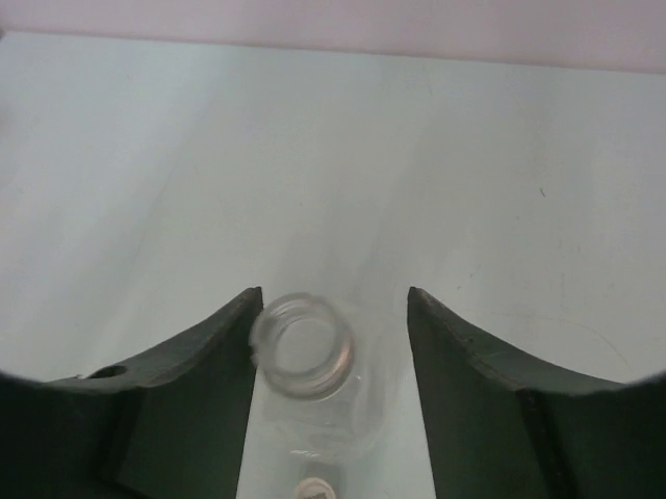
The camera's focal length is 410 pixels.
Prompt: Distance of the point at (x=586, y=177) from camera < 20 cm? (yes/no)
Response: no

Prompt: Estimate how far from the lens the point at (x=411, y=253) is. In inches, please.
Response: 14.0 in

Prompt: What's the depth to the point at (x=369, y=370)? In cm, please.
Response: 31.0 cm

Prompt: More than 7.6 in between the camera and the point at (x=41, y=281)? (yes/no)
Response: yes

